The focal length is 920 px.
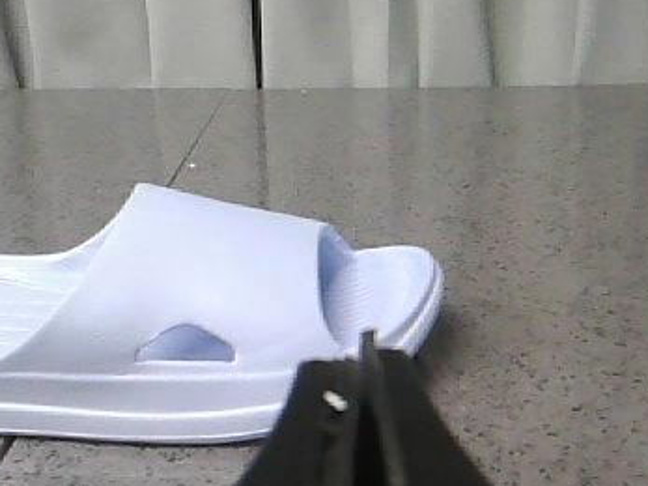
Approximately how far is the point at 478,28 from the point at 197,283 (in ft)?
1.576

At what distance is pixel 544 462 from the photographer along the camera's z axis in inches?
11.40

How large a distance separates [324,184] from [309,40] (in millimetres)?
241

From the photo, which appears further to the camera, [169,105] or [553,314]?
[169,105]

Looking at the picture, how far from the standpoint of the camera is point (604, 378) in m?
0.333

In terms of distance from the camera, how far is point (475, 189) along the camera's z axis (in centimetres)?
51.9

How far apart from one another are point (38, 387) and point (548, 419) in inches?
6.55

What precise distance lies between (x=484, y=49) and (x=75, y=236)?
1.289 feet

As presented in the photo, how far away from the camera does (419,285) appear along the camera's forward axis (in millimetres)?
337

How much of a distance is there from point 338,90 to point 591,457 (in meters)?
0.498

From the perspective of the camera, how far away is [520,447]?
0.974 ft

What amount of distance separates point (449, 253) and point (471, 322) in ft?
0.235

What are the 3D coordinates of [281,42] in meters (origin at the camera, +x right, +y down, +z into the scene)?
(-0.035, -0.164, 0.740)

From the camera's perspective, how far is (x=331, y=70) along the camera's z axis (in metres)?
0.748

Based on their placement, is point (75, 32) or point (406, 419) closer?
point (406, 419)

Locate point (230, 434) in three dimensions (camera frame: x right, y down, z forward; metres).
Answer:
(-0.030, 0.060, 0.298)

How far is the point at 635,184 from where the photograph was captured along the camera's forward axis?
1.713 ft

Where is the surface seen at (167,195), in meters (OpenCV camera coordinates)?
(-0.060, -0.018, 0.351)

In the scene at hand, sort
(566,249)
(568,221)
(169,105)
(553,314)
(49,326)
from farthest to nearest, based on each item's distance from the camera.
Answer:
(169,105)
(568,221)
(566,249)
(553,314)
(49,326)

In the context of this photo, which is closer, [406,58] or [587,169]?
[587,169]

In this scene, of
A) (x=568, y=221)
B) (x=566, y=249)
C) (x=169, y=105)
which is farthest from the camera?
(x=169, y=105)

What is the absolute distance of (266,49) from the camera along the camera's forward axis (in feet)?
2.441

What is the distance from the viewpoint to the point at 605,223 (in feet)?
1.541
